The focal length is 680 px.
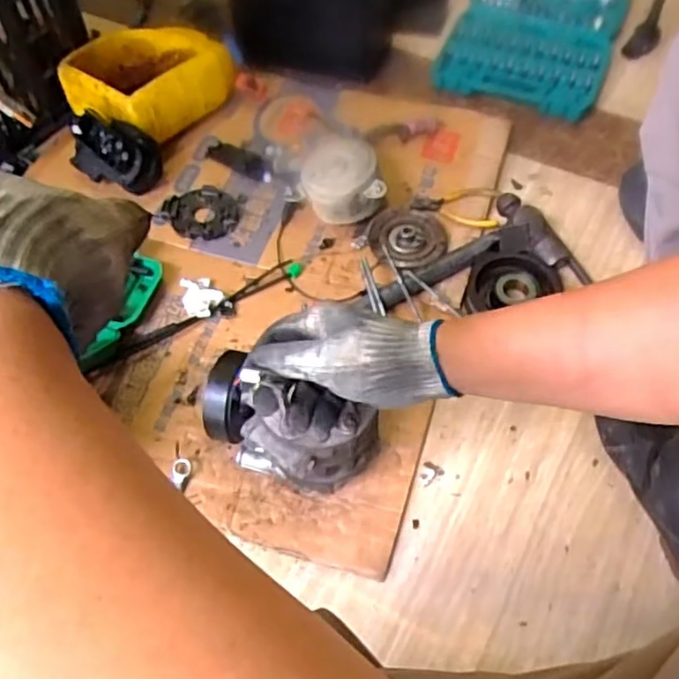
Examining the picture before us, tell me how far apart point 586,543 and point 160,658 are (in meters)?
0.65

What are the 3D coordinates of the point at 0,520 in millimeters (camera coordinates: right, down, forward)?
(-63, 33, 125)

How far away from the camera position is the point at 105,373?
30.60 inches

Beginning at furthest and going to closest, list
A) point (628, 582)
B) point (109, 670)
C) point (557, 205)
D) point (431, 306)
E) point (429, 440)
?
point (557, 205)
point (431, 306)
point (429, 440)
point (628, 582)
point (109, 670)

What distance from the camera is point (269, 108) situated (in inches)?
40.19

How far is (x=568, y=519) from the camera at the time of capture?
69.0 centimetres

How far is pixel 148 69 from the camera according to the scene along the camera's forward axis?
996 millimetres

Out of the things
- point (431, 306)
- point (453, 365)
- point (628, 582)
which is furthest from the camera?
point (431, 306)

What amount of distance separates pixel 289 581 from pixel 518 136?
2.417ft

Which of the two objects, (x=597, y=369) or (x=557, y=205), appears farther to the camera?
(x=557, y=205)

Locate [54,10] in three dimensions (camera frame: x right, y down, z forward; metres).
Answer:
(-0.394, -0.454, 0.942)

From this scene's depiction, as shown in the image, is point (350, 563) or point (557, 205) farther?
point (557, 205)

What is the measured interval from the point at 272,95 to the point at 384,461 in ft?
2.01

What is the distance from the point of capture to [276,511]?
2.297ft

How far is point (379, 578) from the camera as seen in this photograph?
662 millimetres

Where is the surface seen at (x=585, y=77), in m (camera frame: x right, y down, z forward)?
(0.398, -0.425, 1.102)

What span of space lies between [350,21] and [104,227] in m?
0.92

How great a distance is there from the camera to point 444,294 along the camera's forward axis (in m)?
0.83

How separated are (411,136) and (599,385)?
68.6 cm

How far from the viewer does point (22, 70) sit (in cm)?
95.0

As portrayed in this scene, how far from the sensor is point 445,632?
63.9 centimetres

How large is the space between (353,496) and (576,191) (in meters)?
0.57
